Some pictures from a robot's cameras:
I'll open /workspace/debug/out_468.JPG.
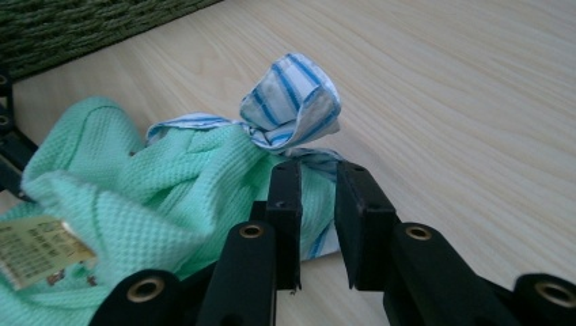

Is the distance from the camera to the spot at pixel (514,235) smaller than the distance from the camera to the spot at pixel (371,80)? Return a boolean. True
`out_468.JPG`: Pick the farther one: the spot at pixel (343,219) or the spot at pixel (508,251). The spot at pixel (508,251) is further away.
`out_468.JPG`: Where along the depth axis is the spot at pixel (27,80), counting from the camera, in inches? Around 10.3 in.
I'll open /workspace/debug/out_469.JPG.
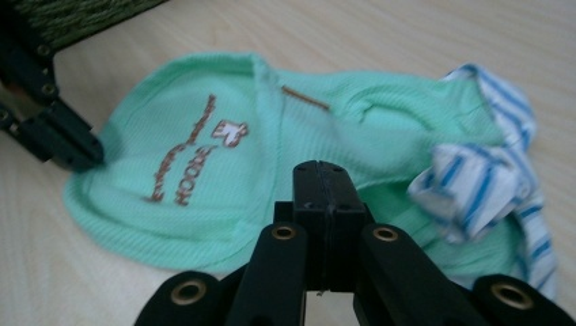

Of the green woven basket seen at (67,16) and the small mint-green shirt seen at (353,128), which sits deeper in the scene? Farther: the green woven basket
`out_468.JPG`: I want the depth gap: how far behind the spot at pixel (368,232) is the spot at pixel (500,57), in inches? Something like 6.2 in.
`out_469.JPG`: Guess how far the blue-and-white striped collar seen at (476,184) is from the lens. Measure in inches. 4.7 in, roughly.
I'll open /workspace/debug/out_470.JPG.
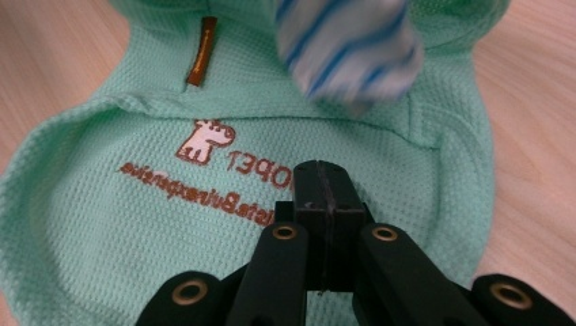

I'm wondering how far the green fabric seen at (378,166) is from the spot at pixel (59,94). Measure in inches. I get 6.2 in.
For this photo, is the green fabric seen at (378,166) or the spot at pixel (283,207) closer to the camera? It's the spot at pixel (283,207).
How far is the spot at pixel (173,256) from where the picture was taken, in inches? 3.6 in or so.
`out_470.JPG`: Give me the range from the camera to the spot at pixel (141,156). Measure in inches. The spot at pixel (141,156) sits about 4.8 in away.
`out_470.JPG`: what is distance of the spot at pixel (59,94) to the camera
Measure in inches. It's about 5.8 in away.
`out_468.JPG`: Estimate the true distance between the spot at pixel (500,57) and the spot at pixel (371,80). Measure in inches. Estimated: 4.1 in.
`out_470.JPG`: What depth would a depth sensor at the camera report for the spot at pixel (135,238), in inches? It's roughly 4.2 in from the lens.
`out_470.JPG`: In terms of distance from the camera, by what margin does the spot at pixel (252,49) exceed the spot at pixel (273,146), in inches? Roughly 1.5 in.
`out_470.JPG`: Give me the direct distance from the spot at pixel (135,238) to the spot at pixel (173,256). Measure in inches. Approximately 1.0 in.
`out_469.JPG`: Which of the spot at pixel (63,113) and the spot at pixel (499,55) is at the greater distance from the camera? The more distant is the spot at pixel (499,55).
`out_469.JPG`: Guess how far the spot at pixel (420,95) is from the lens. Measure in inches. It's roughly 7.4 in from the lens.
